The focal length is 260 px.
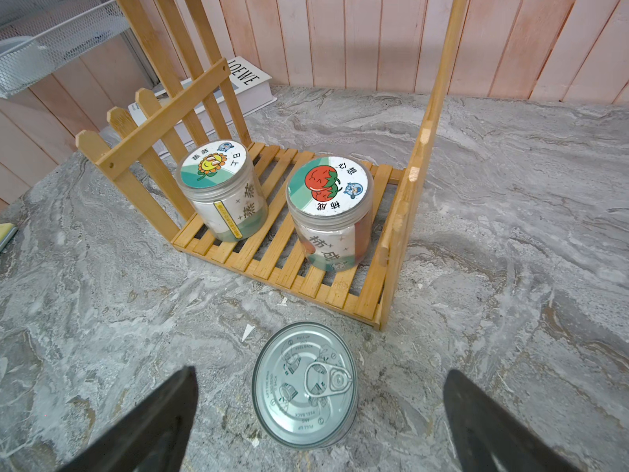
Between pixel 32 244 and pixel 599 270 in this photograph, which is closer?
pixel 599 270

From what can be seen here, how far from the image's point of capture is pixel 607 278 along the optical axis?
0.875ft

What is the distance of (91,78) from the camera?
606 millimetres

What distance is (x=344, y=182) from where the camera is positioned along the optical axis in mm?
250

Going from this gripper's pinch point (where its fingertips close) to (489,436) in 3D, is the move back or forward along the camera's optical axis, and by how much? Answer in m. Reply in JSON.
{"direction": "back", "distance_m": 0.022}

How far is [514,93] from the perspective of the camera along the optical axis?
45.7 centimetres

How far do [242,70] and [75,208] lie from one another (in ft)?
1.36

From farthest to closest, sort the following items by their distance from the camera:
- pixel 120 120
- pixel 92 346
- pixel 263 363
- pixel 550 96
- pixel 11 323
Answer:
1. pixel 550 96
2. pixel 11 323
3. pixel 92 346
4. pixel 120 120
5. pixel 263 363

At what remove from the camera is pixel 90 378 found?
298 millimetres

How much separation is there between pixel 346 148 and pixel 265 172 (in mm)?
142

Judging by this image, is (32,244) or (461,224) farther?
(32,244)

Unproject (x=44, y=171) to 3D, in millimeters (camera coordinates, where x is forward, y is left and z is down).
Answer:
(560, 565, -126)

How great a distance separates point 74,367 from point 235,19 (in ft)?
2.20

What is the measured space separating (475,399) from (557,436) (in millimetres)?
220

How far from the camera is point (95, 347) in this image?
12.51 inches

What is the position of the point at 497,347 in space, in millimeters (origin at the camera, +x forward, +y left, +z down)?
(250, -175, 99)

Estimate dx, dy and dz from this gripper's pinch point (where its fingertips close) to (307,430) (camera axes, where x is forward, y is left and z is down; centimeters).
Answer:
(7.6, 0.7, 6.7)

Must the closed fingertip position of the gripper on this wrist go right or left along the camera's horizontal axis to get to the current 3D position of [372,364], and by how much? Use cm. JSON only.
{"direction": "right", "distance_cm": 5.4}

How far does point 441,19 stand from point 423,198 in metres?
0.31

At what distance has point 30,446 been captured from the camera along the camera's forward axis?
0.27m

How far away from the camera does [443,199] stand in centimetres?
35.6

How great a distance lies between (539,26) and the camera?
15.38 inches

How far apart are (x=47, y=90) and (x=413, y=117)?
728 millimetres

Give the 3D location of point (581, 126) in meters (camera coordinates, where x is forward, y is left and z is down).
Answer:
(0.390, -0.406, -0.154)

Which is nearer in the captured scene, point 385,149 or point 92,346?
point 92,346

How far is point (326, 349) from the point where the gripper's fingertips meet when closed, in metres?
0.10

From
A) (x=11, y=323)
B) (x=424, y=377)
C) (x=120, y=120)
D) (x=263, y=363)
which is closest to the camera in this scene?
(x=263, y=363)
